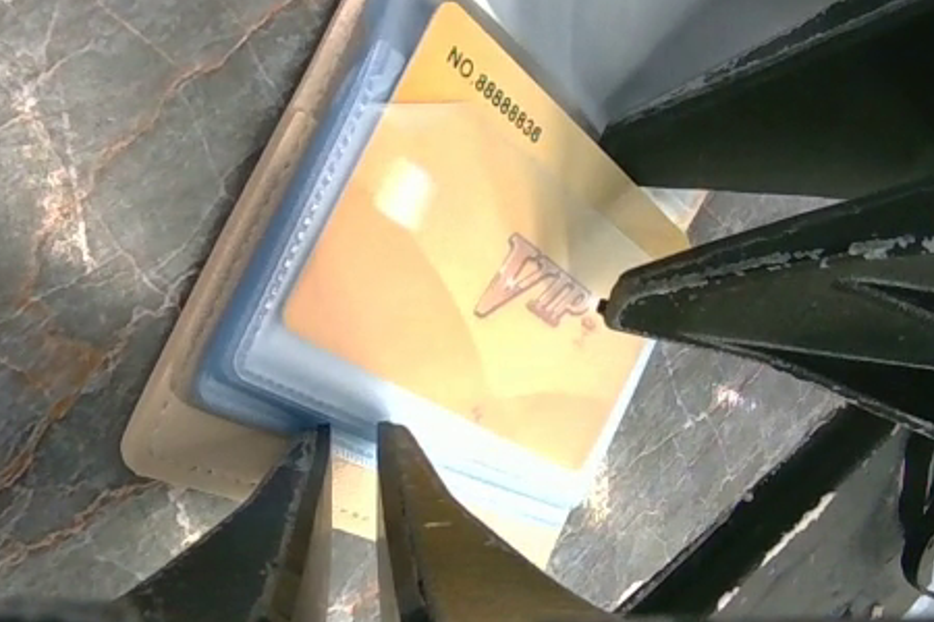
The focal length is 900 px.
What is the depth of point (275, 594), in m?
0.080
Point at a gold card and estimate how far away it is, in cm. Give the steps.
Position in the image: (492, 222)
Opposite edges: (427, 400), (573, 123)
Size in pixels = sqrt((573 - 427)^2 + (400 - 123)^2) = 313 px
Actual size ≈ 5.3 cm
Depth = focal length * actual size / size in pixels = 900 * 5.3 / 313 = 15.2 cm
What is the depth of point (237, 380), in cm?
13.3
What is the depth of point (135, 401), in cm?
13.2
